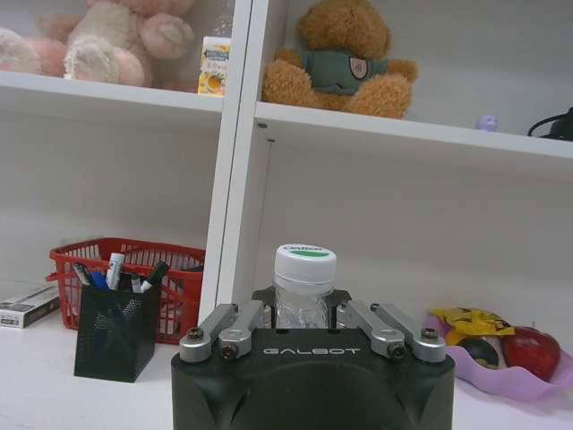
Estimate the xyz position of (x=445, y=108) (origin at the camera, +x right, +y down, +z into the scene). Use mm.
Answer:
(293, -196, 630)

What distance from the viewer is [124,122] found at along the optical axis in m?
0.592

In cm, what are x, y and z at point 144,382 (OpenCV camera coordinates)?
(-16.6, 19.7, 41.8)

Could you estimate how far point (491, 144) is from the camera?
400 millimetres

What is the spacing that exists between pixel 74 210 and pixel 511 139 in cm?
72.2

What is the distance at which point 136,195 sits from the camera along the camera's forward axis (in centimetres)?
66.4

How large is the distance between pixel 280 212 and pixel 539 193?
18.37 inches

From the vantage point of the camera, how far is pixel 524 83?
61.9 cm

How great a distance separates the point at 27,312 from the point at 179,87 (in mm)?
421

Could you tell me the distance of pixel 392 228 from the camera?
646 millimetres

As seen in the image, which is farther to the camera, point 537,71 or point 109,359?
point 537,71

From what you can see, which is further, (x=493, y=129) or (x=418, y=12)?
(x=418, y=12)

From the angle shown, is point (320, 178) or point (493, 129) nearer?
point (493, 129)

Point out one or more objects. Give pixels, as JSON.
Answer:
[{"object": "jar", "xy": [304, 285]}, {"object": "black mesh cup", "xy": [115, 330]}]

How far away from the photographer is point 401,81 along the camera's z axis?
435 mm

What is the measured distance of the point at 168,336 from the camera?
1.675 feet

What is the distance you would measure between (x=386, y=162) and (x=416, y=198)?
3.38 inches

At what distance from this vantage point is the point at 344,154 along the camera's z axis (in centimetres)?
63.4
